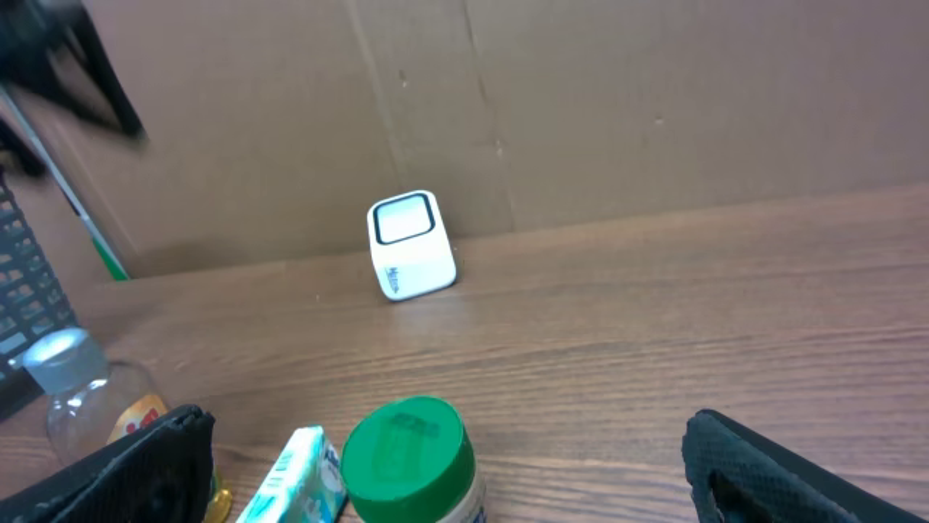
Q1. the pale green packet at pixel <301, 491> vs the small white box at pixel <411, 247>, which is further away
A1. The small white box, it's more distant.

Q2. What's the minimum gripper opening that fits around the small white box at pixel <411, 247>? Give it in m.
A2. Somewhere near 0.088 m.

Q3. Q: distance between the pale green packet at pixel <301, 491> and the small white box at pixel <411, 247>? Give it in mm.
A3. Looks like 301 mm.

